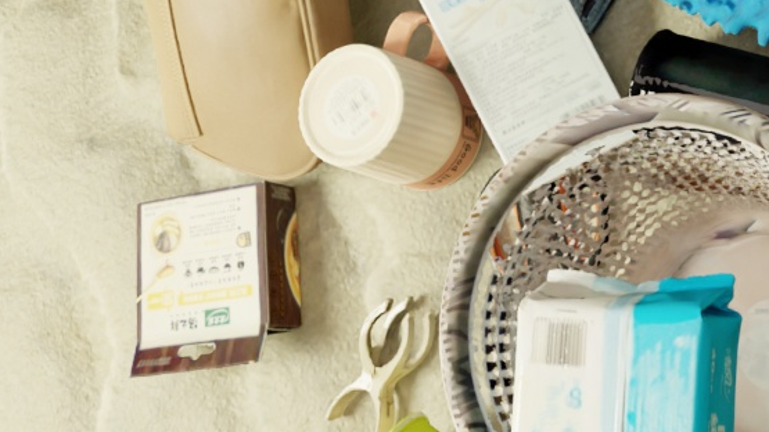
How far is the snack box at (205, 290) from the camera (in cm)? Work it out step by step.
Opposite edges: (215, 189), (215, 367)
Actual size: about 12.6 cm
Apparent size = 367 - 189 = 178 px
Focal length: about 1270 px
Distance = focal length * actual size / apparent size = 1270 * 12.6 / 178 = 89.9 cm
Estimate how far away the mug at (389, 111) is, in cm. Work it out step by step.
Opposite edges: (348, 44), (423, 190)
Actual size: about 10.8 cm
Apparent size = sqrt((423 - 348)^2 + (190 - 44)^2) = 164 px
Distance = focal length * actual size / apparent size = 1270 * 10.8 / 164 = 83.6 cm
